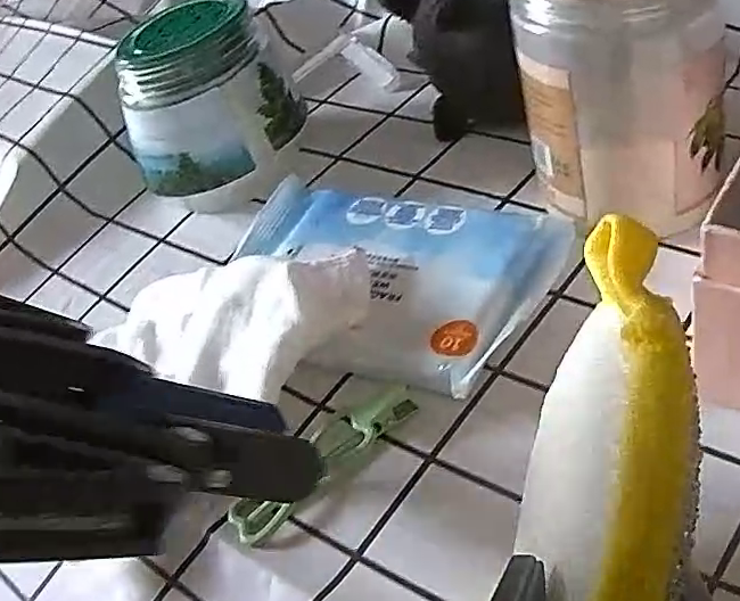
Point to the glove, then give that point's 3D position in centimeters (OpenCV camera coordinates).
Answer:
[233, 320], at (-4.6, 0.6, 28.6)

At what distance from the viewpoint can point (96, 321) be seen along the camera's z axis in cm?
35.9

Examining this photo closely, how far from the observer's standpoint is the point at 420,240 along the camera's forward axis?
1.032 ft

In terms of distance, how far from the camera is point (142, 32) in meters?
0.373

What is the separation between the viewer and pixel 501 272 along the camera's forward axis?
0.289m

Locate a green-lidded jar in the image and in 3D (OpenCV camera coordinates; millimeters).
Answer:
[203,104], at (-74, -83, 354)

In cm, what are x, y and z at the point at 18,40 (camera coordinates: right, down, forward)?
(-24.9, -17.7, 53.3)

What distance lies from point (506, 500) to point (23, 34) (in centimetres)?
47.7

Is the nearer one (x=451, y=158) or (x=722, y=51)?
(x=722, y=51)

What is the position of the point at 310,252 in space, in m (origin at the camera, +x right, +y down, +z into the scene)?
(-0.023, -0.019, 0.329)

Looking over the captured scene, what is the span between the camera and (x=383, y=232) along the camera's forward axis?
324mm

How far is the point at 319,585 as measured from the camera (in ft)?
0.781

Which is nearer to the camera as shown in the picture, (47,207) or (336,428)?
(336,428)

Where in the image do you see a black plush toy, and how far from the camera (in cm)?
(470, 48), 35.0 cm

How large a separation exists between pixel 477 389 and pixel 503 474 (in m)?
0.035

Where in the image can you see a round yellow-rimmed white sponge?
(613, 508)

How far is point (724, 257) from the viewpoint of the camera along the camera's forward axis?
0.205 m

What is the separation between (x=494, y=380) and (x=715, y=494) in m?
0.082

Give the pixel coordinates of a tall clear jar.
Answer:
(618, 64)

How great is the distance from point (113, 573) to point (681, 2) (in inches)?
10.08

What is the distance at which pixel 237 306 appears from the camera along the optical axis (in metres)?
0.286

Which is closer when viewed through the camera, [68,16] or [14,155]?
[14,155]
